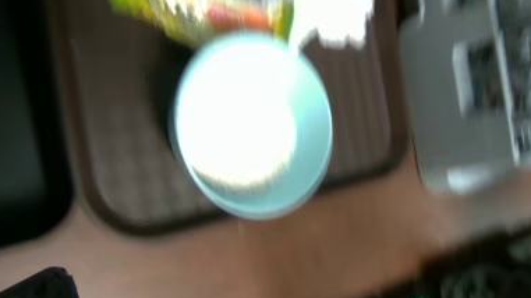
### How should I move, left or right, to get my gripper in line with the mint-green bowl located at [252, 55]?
The side of the gripper that the mint-green bowl located at [252, 55] is on is the left.

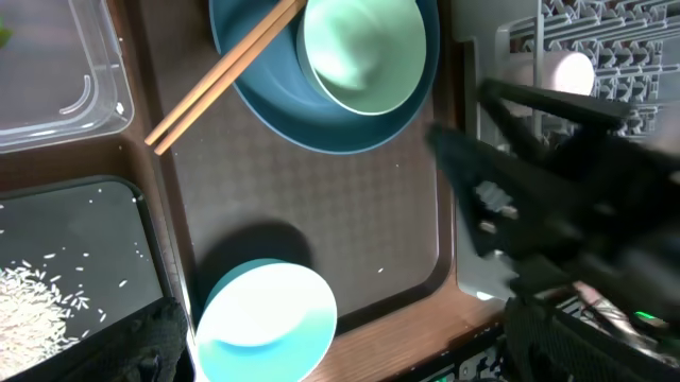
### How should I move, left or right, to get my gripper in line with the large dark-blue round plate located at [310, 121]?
The side of the gripper that the large dark-blue round plate located at [310, 121] is on is the left.

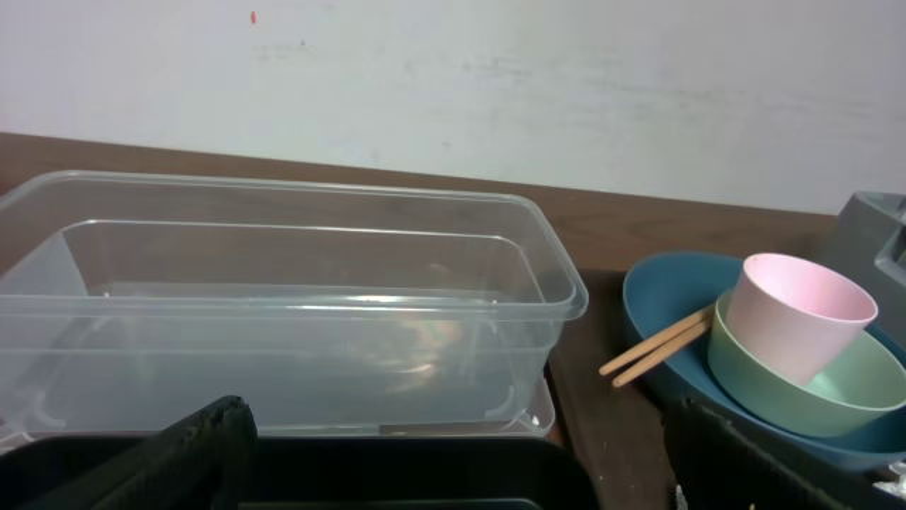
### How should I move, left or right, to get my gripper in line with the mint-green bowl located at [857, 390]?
The side of the gripper that the mint-green bowl located at [857, 390] is on is the right.

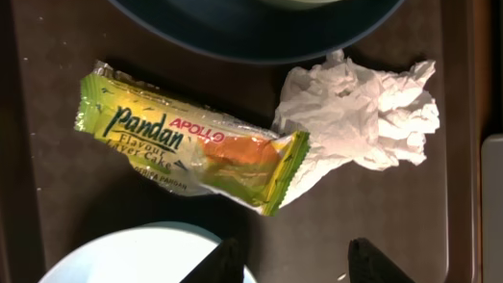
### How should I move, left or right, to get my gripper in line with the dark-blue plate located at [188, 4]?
The side of the gripper that the dark-blue plate located at [188, 4] is on is the left.

